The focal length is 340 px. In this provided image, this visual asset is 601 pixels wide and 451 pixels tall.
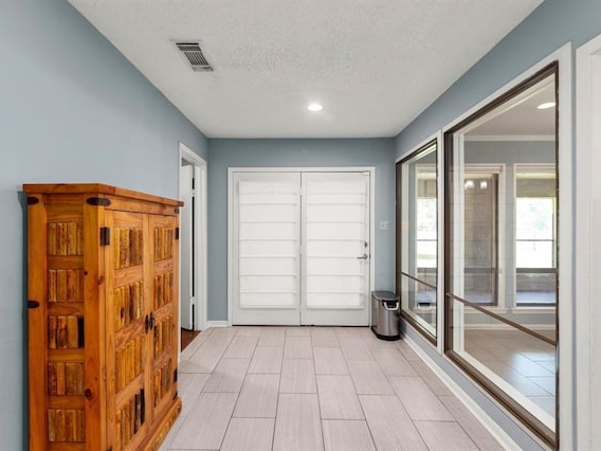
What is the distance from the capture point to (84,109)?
6.39 ft

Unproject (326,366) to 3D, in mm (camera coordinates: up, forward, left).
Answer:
(-1409, 3423, -256)

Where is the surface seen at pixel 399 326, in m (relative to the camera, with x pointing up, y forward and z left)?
(-1.28, 4.36, -1.25)

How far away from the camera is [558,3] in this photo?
5.80 ft

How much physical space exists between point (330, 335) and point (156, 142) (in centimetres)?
308

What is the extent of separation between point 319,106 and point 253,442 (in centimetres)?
293

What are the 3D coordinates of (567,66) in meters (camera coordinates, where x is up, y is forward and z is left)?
(0.77, 1.69, -1.29)

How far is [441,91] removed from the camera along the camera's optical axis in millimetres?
3115

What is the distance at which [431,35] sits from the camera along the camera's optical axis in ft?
7.15

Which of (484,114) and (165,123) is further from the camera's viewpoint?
(165,123)

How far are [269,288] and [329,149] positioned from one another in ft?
6.92

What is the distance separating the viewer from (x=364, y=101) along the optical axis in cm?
333

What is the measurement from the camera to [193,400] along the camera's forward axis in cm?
274

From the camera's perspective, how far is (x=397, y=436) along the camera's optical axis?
2301 millimetres

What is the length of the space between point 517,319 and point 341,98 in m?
2.32

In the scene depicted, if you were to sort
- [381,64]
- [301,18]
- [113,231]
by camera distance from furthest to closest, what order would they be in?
[381,64]
[301,18]
[113,231]

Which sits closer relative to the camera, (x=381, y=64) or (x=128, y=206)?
(x=128, y=206)

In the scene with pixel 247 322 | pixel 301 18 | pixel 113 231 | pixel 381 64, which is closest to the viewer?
pixel 113 231

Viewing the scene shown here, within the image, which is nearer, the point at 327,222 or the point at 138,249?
the point at 138,249

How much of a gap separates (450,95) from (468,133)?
37 cm

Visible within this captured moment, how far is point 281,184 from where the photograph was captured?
15.7 feet

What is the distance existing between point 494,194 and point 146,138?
2942 millimetres

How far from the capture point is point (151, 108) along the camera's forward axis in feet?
9.46
